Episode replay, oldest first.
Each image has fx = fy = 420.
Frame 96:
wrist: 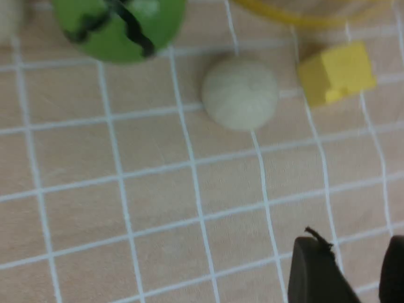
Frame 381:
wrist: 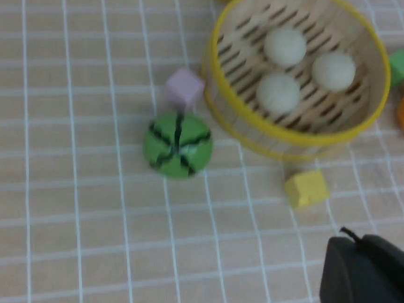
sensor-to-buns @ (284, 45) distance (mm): 533
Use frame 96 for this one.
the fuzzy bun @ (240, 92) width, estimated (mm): 50
